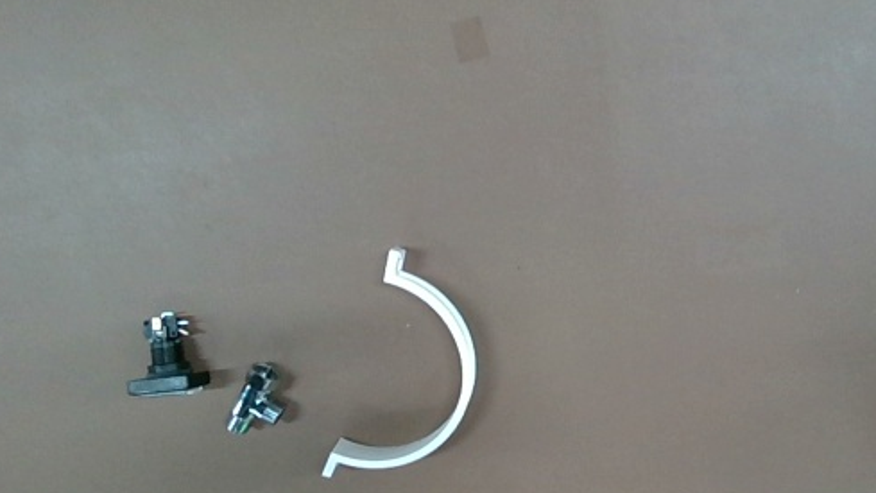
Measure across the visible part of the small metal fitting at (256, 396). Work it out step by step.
Actual size ≈ 4.7 cm
Opposite edges: (256, 364), (256, 422)
Size in the image = 422 - 364 = 58 px
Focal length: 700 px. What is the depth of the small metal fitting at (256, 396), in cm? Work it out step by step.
Depth = focal length * actual size / size in the image = 700 * 4.7 / 58 = 56.7 cm
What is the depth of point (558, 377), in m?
0.558
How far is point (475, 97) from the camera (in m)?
0.524
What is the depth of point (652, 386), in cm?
55.6
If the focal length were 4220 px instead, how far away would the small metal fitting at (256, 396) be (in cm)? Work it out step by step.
Depth = focal length * actual size / size in the image = 4220 * 4.7 / 58 = 342.0 cm
